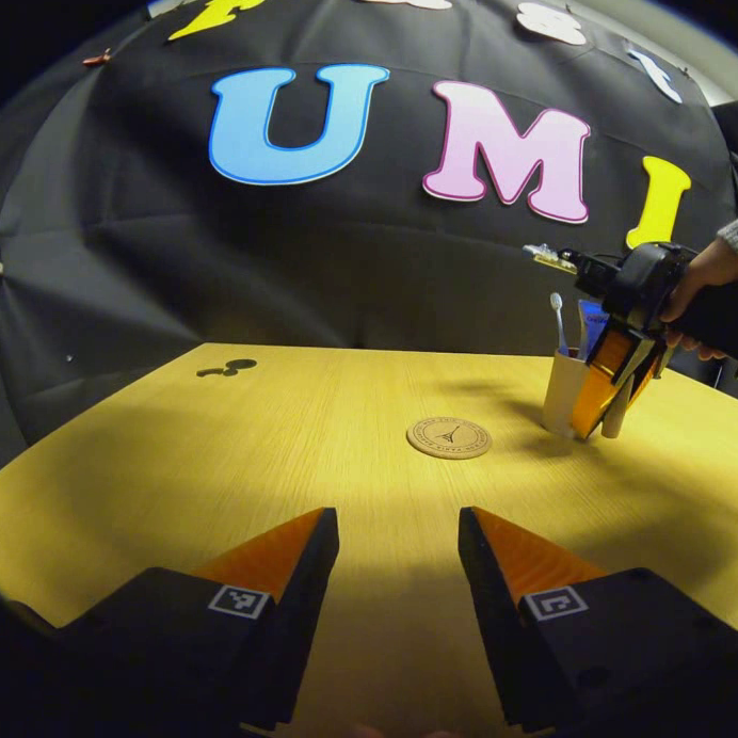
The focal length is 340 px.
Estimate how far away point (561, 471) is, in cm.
31.2
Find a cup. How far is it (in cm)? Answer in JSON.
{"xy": [562, 391], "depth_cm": 38.0}
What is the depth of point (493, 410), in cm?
45.8
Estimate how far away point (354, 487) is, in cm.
27.4
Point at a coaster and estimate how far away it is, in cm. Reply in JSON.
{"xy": [448, 437], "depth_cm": 37.2}
